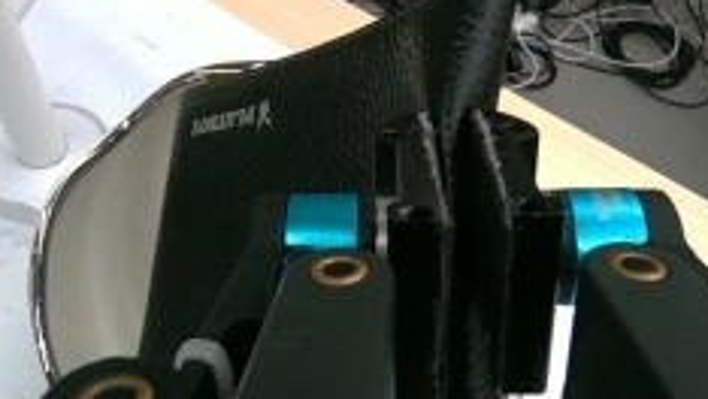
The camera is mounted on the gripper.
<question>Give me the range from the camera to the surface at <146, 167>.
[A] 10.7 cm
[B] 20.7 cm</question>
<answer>[B] 20.7 cm</answer>
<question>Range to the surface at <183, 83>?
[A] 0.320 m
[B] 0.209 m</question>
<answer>[B] 0.209 m</answer>
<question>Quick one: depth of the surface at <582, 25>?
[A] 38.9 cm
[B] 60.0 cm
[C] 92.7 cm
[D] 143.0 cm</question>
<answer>[D] 143.0 cm</answer>
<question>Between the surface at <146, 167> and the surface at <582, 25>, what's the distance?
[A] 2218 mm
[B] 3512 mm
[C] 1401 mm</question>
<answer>[C] 1401 mm</answer>
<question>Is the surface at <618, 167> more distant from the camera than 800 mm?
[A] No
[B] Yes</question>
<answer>[A] No</answer>
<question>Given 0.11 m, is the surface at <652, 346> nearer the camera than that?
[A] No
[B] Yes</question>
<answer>[B] Yes</answer>
